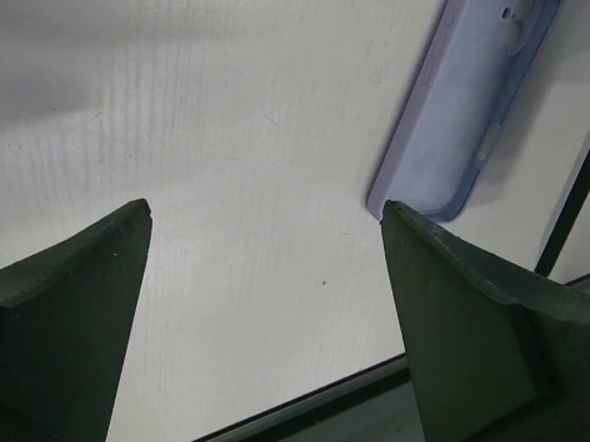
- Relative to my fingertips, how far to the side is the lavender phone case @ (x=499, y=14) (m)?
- Right: 0.121 m
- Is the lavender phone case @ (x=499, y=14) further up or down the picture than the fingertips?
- Up
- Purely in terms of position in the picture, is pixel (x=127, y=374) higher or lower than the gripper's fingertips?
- Lower
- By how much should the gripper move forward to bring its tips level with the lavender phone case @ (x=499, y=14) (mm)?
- 136 mm
